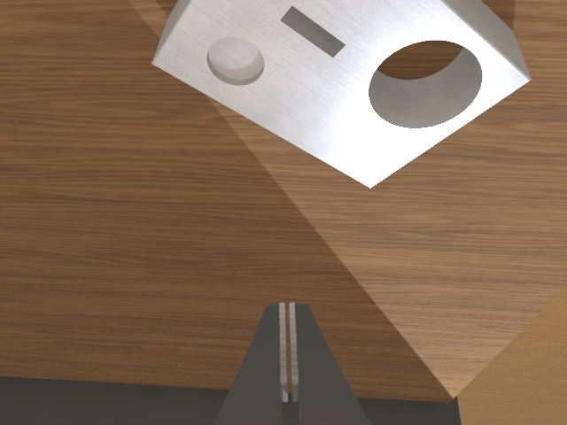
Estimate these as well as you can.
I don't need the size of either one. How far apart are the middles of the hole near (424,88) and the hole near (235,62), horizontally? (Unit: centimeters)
6.7 cm
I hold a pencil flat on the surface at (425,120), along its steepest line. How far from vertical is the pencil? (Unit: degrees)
0 degrees
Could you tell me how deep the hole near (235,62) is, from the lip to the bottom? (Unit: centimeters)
0.3 cm
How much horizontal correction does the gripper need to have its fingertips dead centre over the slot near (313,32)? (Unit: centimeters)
1.1 cm
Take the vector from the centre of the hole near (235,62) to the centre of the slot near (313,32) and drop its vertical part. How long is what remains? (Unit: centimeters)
2.9 cm
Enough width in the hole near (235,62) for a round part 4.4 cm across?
No
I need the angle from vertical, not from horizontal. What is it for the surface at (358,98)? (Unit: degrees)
90 degrees
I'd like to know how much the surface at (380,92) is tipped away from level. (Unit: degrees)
90 degrees
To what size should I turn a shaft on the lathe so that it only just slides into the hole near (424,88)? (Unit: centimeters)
3.9 cm
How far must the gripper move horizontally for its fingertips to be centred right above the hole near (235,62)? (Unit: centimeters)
2.3 cm
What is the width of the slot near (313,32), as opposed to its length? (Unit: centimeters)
0.6 cm
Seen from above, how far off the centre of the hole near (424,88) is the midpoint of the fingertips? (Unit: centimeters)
4.4 cm
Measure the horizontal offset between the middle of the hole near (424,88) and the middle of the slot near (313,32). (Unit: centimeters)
4.5 cm
